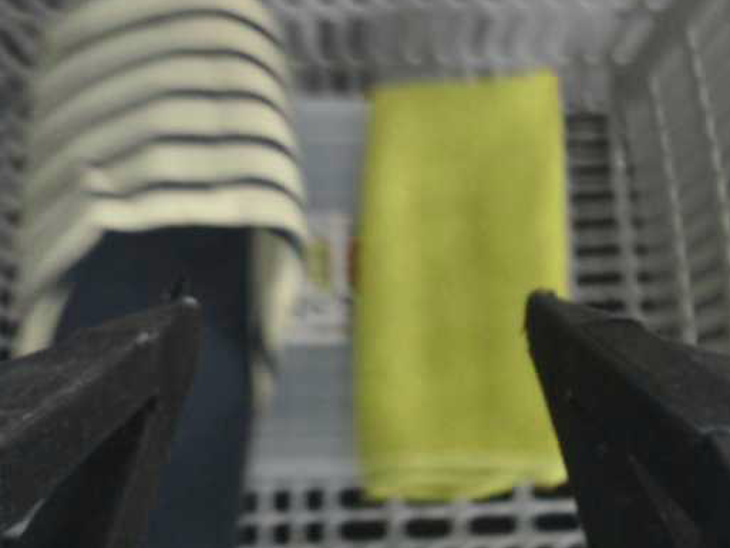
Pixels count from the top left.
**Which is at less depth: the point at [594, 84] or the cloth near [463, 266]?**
cloth near [463, 266]

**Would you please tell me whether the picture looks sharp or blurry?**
Rather blurry

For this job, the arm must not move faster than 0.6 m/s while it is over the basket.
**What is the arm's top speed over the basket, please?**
0.6 m/s

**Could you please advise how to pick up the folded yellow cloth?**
Pinch it gently through all its layers so that it stays folded as you lift it.

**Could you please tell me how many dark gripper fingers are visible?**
Two fingers

